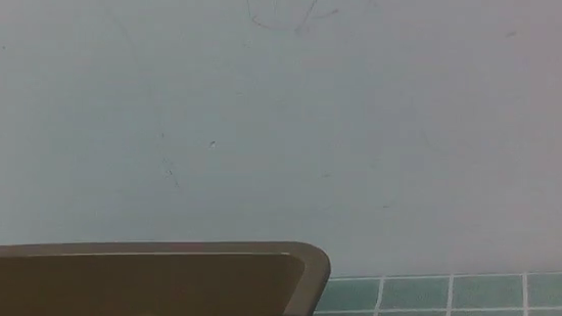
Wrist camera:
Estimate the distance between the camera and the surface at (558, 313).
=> About 603 millimetres from the camera.
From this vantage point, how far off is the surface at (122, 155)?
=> Its depth is about 686 millimetres.
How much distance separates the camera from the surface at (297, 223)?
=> Around 682 millimetres.
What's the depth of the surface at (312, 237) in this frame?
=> I'd estimate 686 millimetres.
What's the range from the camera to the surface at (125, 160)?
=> I'd estimate 688 millimetres.
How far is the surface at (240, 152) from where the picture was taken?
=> About 664 millimetres.
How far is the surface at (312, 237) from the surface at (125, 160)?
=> I'd say 151 millimetres.
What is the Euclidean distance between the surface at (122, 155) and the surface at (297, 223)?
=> approx 140 millimetres
